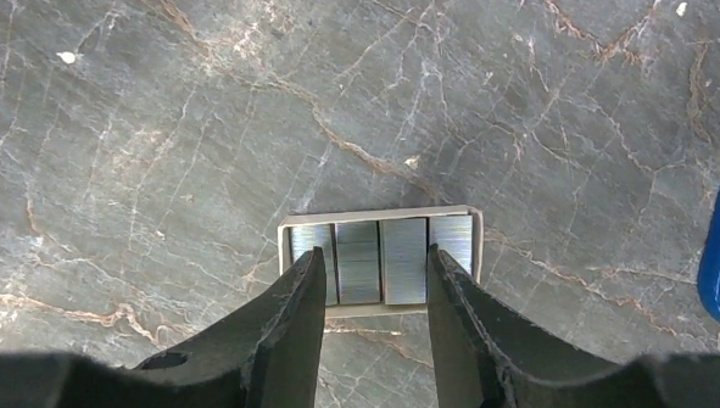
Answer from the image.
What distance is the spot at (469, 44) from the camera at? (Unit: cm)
15.2 centimetres.

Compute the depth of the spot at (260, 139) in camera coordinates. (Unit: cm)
16.0 centimetres.

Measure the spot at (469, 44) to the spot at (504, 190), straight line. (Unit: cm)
4.5 centimetres.

